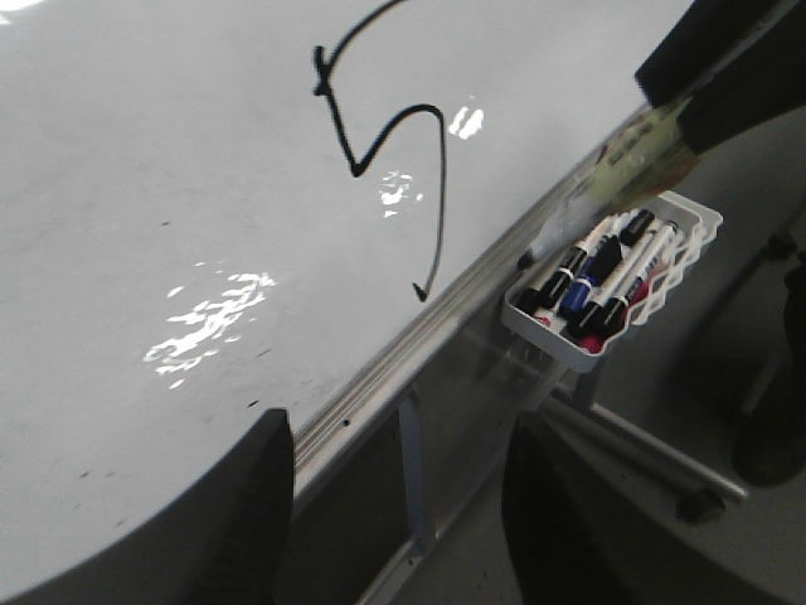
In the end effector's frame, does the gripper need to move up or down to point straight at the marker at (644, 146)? Up
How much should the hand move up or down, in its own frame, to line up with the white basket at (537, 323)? 12.1 centimeters down
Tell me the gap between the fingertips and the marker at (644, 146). About 14.6 centimeters
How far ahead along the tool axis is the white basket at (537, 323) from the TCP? About 32.1 centimeters
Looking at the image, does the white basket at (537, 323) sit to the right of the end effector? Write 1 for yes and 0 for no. 1
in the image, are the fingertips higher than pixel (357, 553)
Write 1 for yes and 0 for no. 1
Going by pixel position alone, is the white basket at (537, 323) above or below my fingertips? Above
